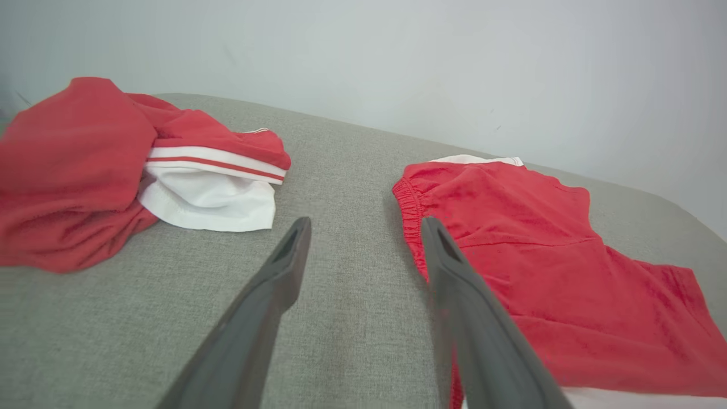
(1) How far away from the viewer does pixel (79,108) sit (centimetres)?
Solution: 16.8 centimetres.
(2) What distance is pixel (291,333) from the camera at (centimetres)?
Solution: 16.7 centimetres.
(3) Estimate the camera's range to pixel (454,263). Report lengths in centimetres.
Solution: 8.3 centimetres.
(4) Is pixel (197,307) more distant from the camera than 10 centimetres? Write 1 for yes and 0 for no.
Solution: 1
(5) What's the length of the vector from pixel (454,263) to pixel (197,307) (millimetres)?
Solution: 158 millimetres.
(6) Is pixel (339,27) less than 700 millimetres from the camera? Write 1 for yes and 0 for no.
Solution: 1
